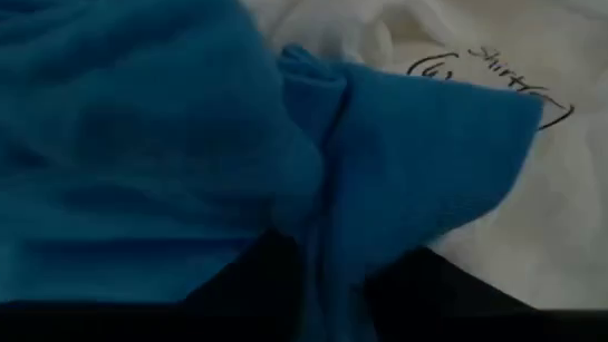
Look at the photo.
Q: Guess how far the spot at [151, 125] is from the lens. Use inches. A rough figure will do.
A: Roughly 4 inches.
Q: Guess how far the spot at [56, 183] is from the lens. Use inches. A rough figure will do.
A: Roughly 5 inches.
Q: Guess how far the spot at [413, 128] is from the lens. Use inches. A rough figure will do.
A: Roughly 4 inches.
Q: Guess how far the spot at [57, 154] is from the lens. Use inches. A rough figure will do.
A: Roughly 5 inches.
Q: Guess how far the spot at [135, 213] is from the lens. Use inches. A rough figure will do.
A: Roughly 5 inches.
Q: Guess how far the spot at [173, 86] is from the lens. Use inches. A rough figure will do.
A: Roughly 4 inches.
